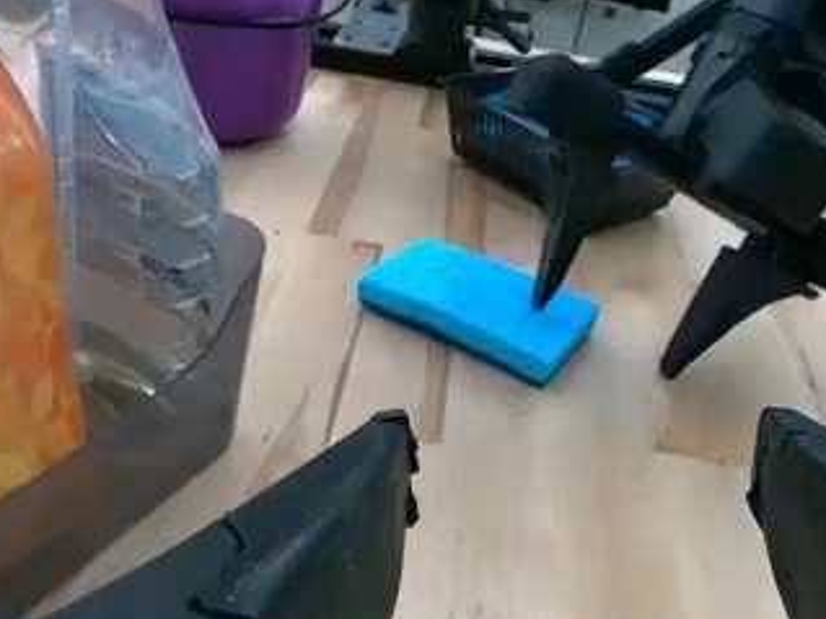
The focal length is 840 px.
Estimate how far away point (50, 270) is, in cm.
22.6
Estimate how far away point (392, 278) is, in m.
0.403
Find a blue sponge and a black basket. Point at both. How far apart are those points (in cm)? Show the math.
Blue sponge: at (459, 293), depth ≈ 40.1 cm
Black basket: at (503, 146), depth ≈ 53.8 cm
Offset in the image plane ≈ 9.7 cm
Depth offset = 53.8 - 40.1 = 13.7 cm
Distance = √(offset in the image plane² + depth offset²) = √(9.7² + 13.7²) = 16.8 cm
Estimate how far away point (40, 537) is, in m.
0.232
